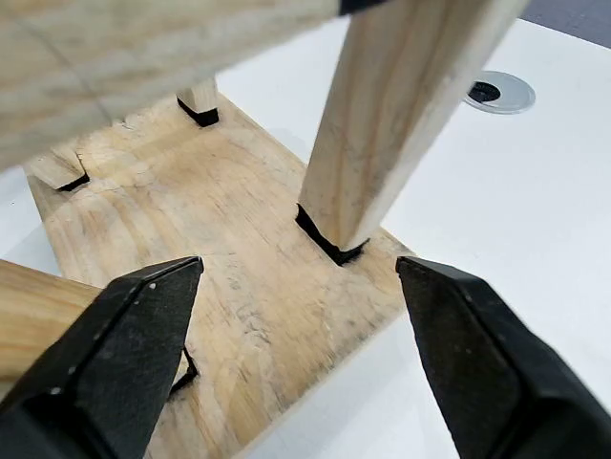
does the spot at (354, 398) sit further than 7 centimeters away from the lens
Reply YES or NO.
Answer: YES
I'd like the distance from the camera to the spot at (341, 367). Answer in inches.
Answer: 5.4 inches
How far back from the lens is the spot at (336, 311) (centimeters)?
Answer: 14.7 centimeters
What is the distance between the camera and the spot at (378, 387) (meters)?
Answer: 0.134 meters
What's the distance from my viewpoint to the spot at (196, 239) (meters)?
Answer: 0.174 meters
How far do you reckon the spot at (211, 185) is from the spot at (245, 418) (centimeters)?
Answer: 14.3 centimeters
